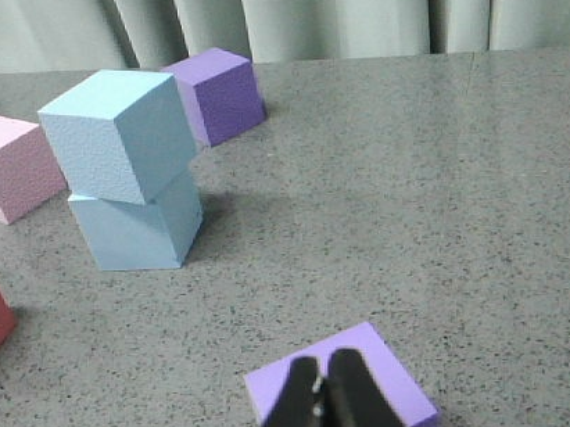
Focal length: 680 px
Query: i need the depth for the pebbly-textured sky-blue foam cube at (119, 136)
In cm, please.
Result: Estimated at 39.1 centimetres.
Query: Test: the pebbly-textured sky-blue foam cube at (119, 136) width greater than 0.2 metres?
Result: no
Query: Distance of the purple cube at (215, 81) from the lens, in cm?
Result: Estimated at 57.8 centimetres.
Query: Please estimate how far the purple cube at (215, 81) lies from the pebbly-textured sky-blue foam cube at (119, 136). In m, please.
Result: That's roughly 0.201 metres.
